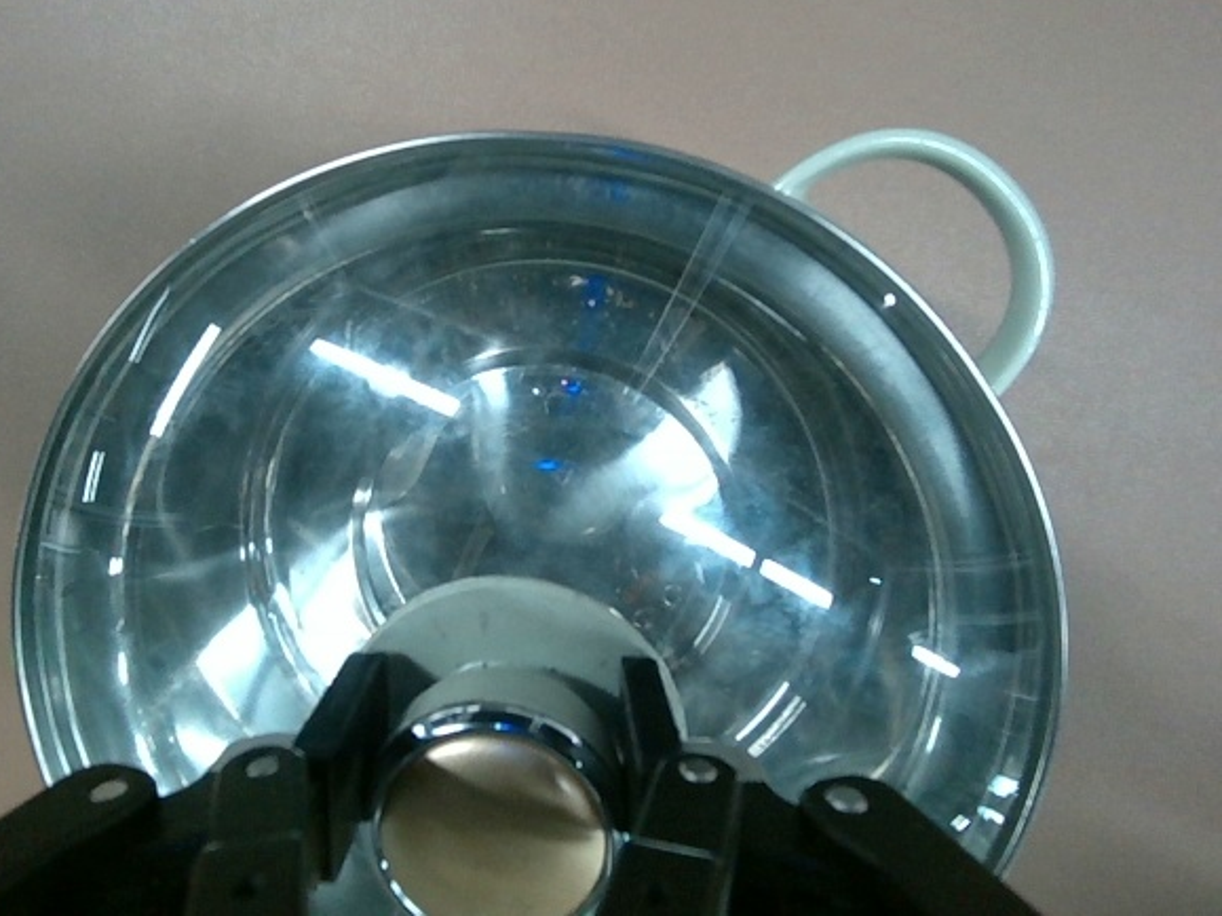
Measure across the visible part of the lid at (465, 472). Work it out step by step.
True size ≈ 23.5 cm
Opposite edges: (52, 434), (1048, 526)
Size in pixels = √((1048 − 52)² + (526 − 434)²) = 1000 px
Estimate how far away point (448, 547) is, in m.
0.27
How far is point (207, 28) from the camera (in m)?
0.30
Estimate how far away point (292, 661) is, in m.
0.24
